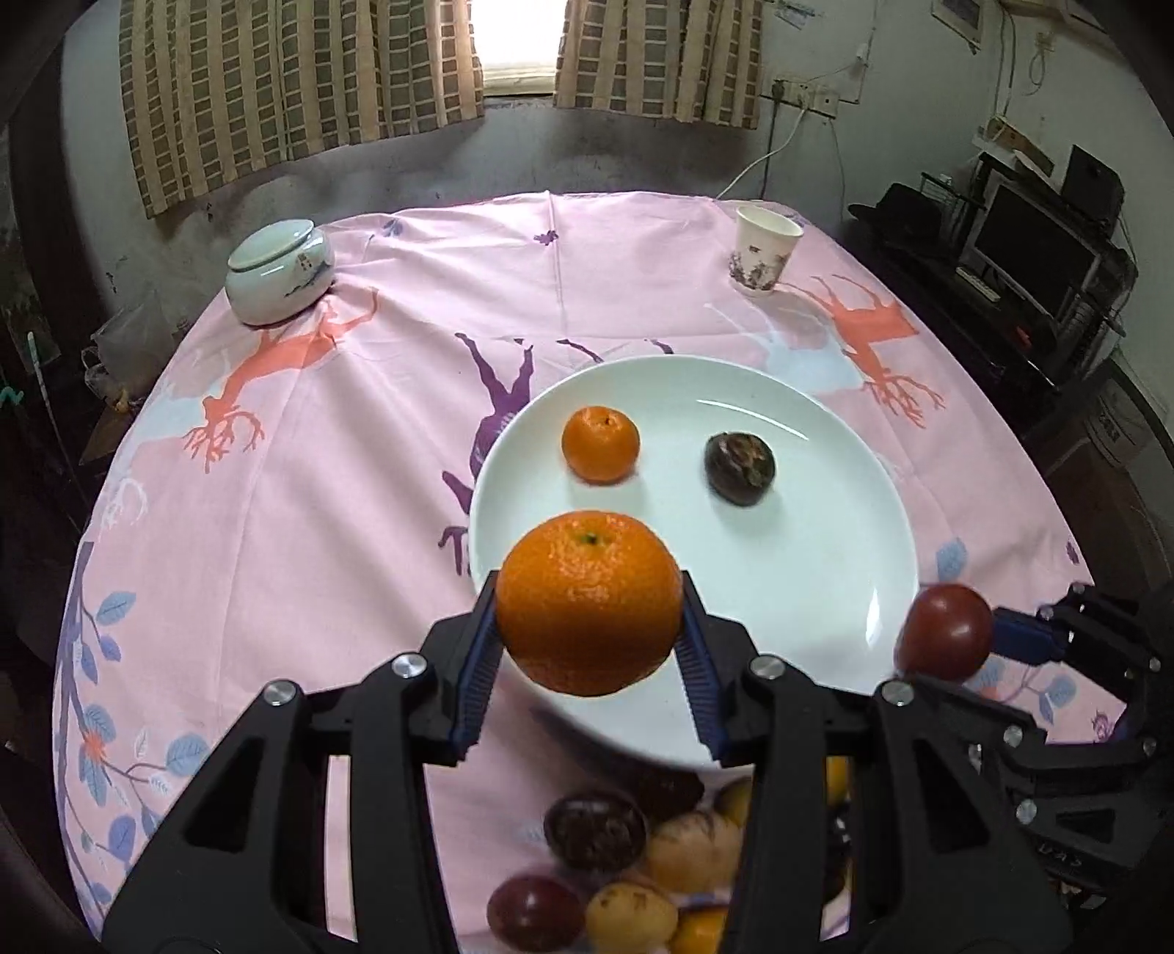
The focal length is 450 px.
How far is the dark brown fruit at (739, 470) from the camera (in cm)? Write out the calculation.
Physical size: about 4.3 cm
Edges: (739, 433), (739, 505)
Size in the image = 505 - 433 = 72 px
Depth = focal length * physical size / size in the image = 450 * 4.3 / 72 = 26.9 cm
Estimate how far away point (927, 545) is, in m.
0.245
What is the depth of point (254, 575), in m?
0.217
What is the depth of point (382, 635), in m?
0.208
